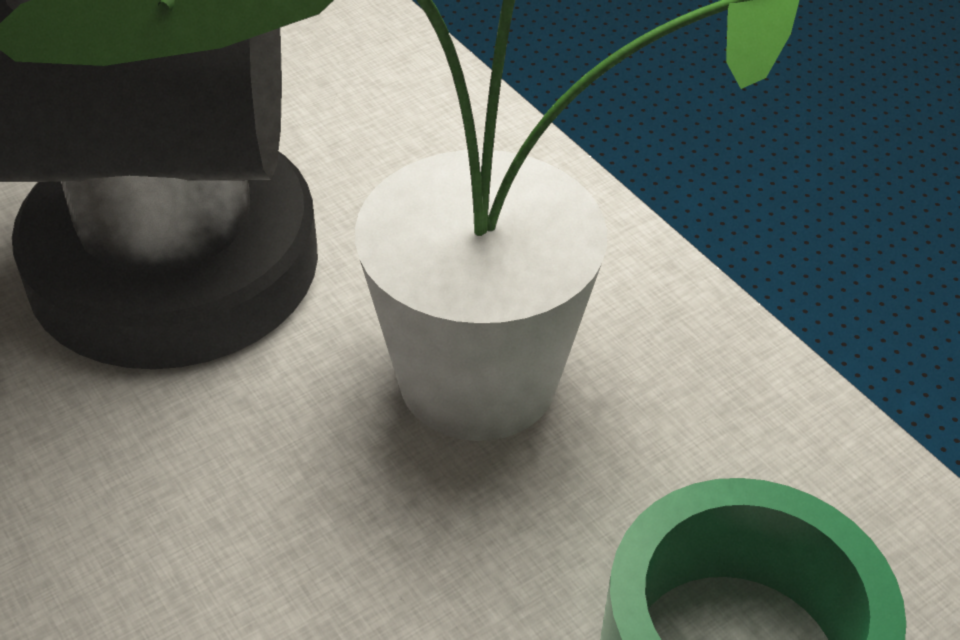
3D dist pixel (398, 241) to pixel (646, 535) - 5.7 in
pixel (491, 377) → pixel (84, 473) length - 6.8 in
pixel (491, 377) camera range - 20.2 in
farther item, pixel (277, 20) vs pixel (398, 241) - pixel (398, 241)
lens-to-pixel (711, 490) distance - 19.0 in
